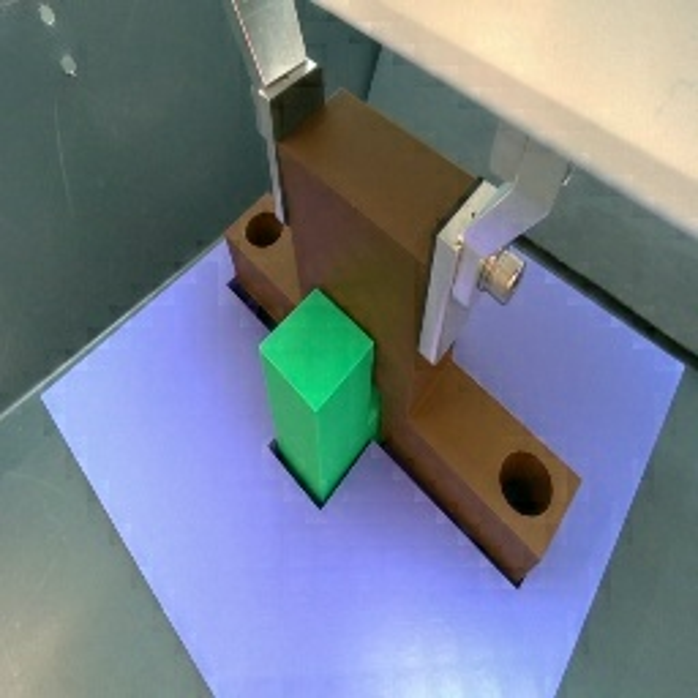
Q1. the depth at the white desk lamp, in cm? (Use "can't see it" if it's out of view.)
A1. can't see it

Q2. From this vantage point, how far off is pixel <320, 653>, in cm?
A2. 15.5 centimeters.

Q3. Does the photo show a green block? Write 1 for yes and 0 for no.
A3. 1

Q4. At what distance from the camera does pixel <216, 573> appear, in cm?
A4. 16.8 centimeters.

